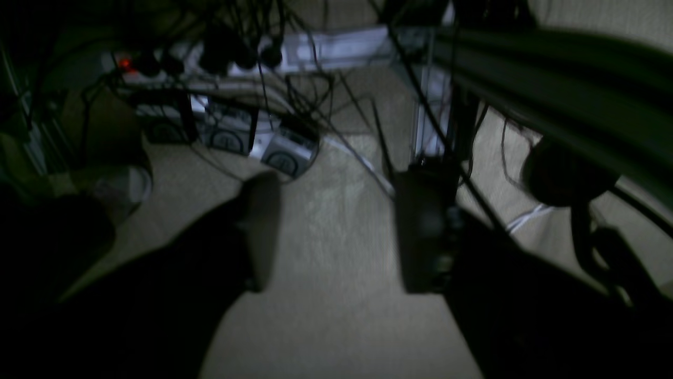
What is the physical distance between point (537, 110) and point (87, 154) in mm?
846

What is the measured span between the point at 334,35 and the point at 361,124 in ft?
0.59

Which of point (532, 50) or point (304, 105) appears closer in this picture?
point (532, 50)

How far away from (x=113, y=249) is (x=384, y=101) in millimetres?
858

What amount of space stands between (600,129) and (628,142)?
0.68 inches

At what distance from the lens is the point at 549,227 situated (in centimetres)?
71.2

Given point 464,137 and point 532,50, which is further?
point 464,137

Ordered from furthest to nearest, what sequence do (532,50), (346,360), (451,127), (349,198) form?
1. (346,360)
2. (349,198)
3. (451,127)
4. (532,50)

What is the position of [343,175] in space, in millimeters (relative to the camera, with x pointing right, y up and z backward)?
(3, 39, -631)

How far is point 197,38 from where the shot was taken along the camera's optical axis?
1.396 feet

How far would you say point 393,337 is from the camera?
0.91 meters

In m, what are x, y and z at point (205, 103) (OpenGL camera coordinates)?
(-0.253, 0.165, -0.530)

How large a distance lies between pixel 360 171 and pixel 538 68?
17.29 inches

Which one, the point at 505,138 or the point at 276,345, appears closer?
the point at 505,138

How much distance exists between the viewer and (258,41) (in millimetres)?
427

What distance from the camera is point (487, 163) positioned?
0.65 m

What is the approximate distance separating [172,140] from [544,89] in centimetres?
60.3

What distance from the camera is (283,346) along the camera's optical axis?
100.1 centimetres

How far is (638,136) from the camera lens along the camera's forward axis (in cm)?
14.1

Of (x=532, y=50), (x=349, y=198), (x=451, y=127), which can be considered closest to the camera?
(x=532, y=50)

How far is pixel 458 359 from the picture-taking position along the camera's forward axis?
92.3 cm

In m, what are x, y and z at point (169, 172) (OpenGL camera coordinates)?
(-0.397, 0.046, -0.655)

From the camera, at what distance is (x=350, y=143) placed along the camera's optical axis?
1.946 ft
